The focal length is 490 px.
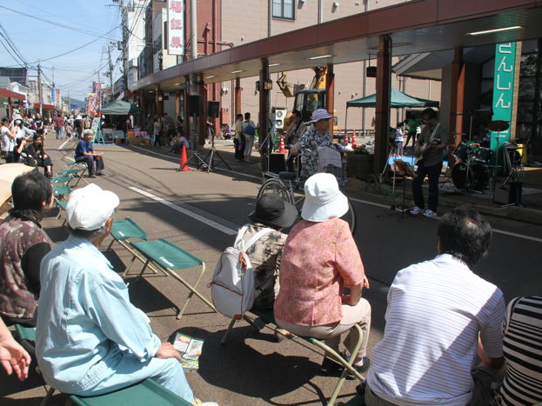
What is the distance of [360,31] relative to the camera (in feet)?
39.9

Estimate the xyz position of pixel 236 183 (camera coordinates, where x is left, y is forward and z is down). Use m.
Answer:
(0.96, 13.59, -0.53)

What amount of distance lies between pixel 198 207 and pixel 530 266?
6.16 metres

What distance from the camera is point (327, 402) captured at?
3.22 meters

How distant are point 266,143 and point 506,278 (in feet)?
35.5

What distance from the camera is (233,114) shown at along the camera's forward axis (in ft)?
122

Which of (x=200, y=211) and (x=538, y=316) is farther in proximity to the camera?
(x=200, y=211)

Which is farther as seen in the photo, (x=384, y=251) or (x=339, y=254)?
(x=384, y=251)

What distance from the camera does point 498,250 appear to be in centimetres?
682

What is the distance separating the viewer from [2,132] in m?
15.5

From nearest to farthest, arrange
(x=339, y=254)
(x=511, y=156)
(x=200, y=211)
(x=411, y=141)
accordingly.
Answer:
1. (x=339, y=254)
2. (x=200, y=211)
3. (x=511, y=156)
4. (x=411, y=141)

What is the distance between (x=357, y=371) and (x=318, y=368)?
1.06 ft

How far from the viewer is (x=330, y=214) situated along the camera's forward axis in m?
3.31

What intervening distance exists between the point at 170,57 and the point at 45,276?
46.3 meters

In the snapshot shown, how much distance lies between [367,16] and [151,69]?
1853 inches

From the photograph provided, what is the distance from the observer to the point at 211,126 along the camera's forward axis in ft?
59.8

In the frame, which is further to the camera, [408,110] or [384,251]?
[408,110]

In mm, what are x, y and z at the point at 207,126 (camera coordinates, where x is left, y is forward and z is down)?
(3623, 28082, -4370)

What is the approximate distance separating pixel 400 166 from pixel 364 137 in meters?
29.0

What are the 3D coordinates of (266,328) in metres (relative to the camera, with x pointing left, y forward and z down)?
(0.04, 4.41, 1.12)

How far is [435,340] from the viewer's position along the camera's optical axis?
2.21 m

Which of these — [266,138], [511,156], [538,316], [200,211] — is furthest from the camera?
[266,138]

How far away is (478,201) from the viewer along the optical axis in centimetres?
1031
